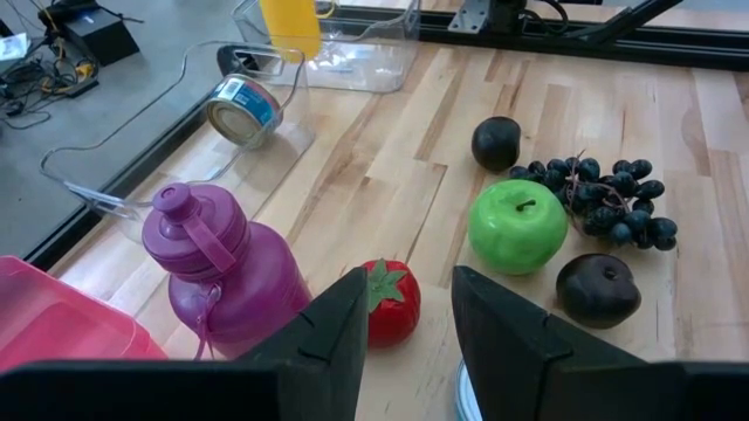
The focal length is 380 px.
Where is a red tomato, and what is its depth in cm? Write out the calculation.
Location: (389, 303)
Edge pixels: (389, 260), (396, 345)
Apparent span = sqrt((396 - 389)^2 + (345 - 260)^2) = 85 px
Actual span: about 6.4 cm
Distance = focal length * actual span / apparent span = 380 * 6.4 / 85 = 28.6 cm
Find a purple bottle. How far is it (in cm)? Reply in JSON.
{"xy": [224, 275], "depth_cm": 18.5}
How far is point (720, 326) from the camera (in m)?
0.298
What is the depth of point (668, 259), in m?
0.339
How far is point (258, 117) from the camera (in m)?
0.444
